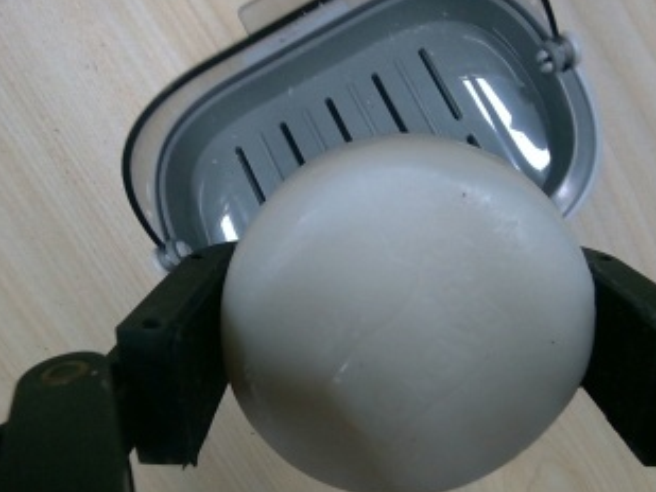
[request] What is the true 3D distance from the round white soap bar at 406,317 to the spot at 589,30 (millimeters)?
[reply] 151
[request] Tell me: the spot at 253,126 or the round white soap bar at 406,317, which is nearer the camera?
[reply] round white soap bar at 406,317
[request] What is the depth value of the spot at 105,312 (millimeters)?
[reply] 190
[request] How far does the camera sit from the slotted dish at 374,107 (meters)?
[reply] 0.16
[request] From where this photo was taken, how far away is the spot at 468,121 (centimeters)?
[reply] 16
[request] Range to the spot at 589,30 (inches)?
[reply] 6
